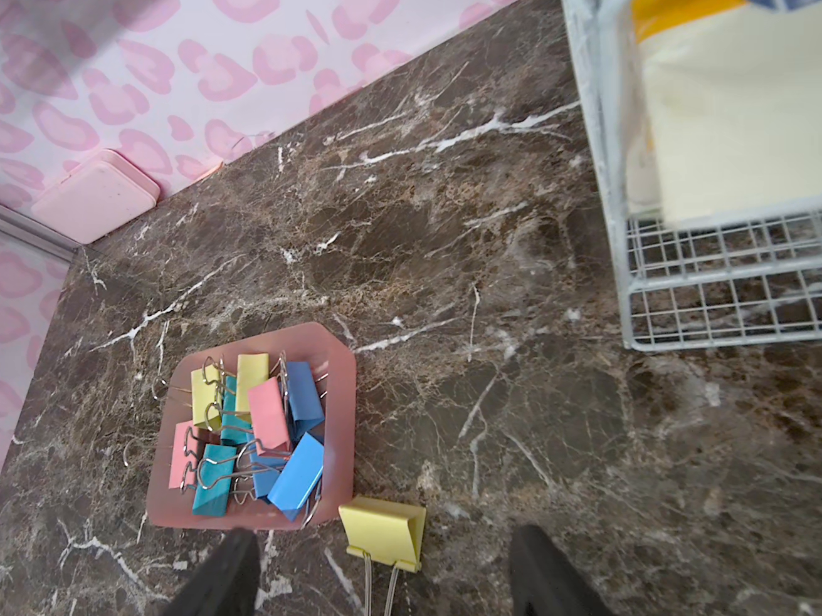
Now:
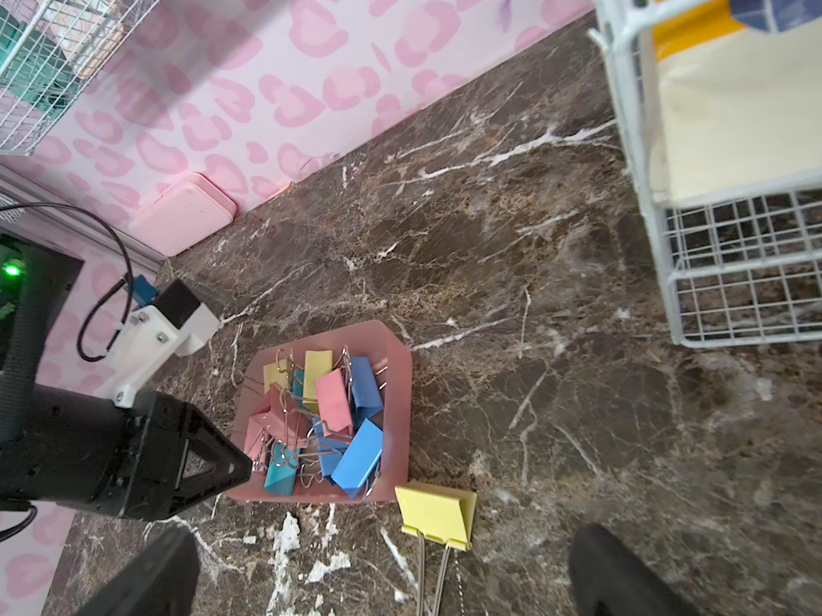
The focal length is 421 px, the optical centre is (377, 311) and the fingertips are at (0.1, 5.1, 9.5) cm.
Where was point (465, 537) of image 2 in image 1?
[414, 557]
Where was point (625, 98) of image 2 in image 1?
[606, 84]
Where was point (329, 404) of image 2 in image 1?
[263, 418]
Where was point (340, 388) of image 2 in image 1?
[275, 400]
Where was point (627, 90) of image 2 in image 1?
[611, 74]
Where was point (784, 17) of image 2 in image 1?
out of view
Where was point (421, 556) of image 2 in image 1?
[368, 578]
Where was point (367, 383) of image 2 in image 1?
[306, 392]
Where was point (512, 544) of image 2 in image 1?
[463, 563]
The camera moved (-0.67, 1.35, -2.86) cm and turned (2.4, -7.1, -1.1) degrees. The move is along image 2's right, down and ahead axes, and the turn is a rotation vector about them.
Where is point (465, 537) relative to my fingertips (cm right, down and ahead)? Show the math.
In image 1: (414, 557)
Lens distortion: small
Corrected for the turn = (414, 557) rotated by (-2.4, 7.1, 1.1) degrees = (464, 587)
Shift in y = 587 - 537 = 50 px
Pixels from centre = 587 - 311 = 276 px
Depth = (focal length * move down - pixels from centre * move ahead) / shift = (421 * 1.35 - 276 * (-2.86)) / 50 = (568.35 - (-789.36)) / 50 = 1357.71 / 50 = 27.2 cm
Right of the camera ≈ 5.7 cm
Down from the camera ≈ 13.6 cm
From the fingertips = (right, down, depth) - fingertips = (5.7, 13.6, 27.2) - (0.1, 5.1, 9.5) = (5.6, 8.5, 17.7) cm
Would closing now pinch that exact spot? no
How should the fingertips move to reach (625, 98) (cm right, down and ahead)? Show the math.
In image 1: (606, 84)
Lens distortion: small
Corrected for the turn = (606, 84) rotated by (-2.4, 7.1, 1.1) degrees = (677, 94)
Shift in x = 677 - 625 = 52 px
Pixels from centre = 677 - 377 = 300 px
Depth = (focal length * move right - pixels from centre * move ahead) / shift = (421 * (-0.67) - 300 * (-2.86)) / 52 = (-282.07 - (-858)) / 52 = 575.93 / 52 = 11.1 cm
Right of the camera ≈ 6.6 cm
Down from the camera ≈ -5.3 cm
From the fingertips = (right, down, depth) - fingertips = (6.6, -5.3, 11.1) - (0.1, 5.1, 9.5) = (6.5, -10.4, 1.6) cm
Would closing now pinch that exact spot? no
